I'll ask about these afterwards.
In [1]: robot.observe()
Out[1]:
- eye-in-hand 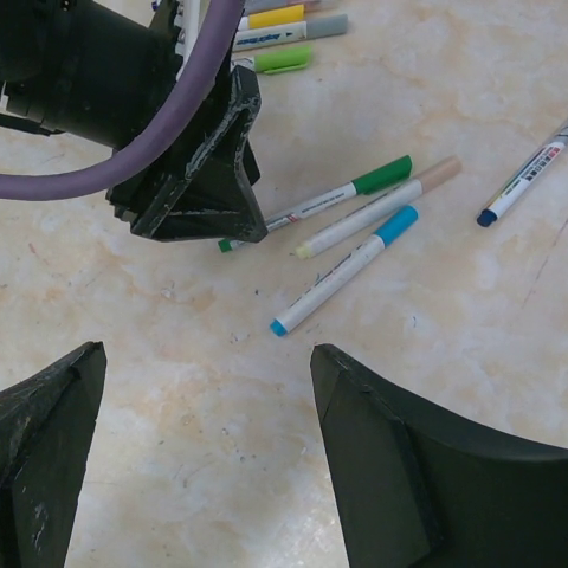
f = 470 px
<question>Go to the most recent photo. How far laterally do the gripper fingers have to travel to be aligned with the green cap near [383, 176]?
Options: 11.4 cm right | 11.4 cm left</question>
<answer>11.4 cm right</answer>
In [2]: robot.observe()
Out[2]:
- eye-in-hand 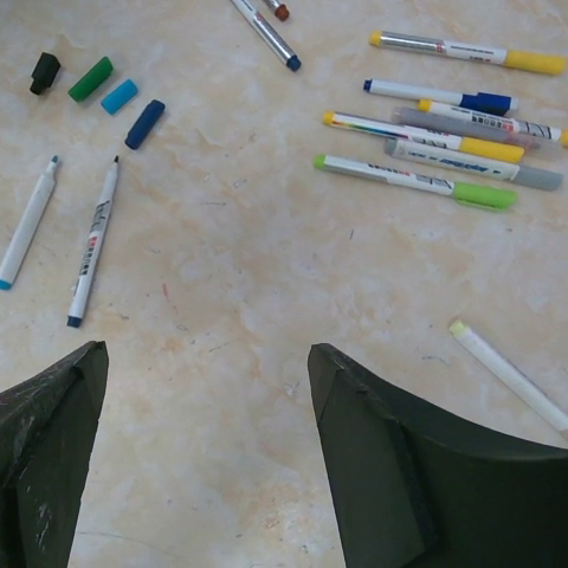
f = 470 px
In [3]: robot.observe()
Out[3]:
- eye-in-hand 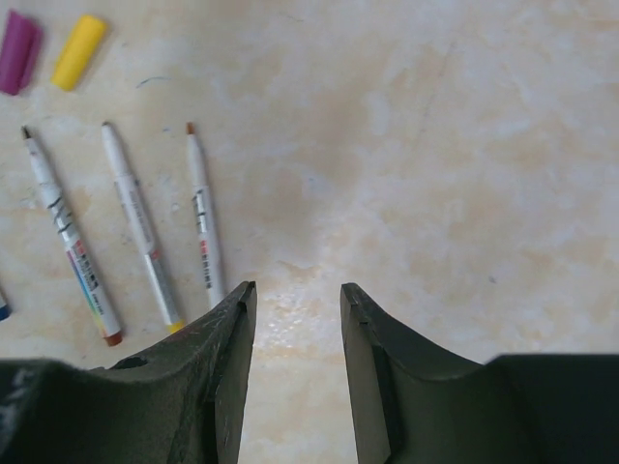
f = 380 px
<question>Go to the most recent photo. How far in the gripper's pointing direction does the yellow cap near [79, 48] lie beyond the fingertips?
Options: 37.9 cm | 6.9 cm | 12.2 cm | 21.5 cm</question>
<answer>12.2 cm</answer>
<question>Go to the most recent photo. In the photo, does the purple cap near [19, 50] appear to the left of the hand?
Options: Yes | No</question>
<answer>Yes</answer>
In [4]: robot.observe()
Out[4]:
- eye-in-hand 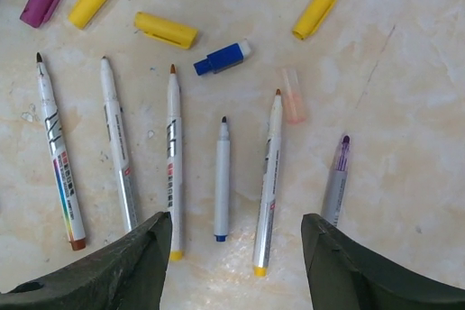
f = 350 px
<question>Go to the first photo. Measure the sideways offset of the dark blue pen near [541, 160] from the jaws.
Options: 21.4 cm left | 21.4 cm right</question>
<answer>21.4 cm right</answer>
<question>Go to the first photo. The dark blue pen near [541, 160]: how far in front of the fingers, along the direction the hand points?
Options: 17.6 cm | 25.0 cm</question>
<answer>17.6 cm</answer>
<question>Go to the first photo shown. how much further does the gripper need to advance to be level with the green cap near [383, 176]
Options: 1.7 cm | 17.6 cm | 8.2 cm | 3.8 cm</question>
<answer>17.6 cm</answer>
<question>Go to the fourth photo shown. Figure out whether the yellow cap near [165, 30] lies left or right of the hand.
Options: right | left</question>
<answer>left</answer>
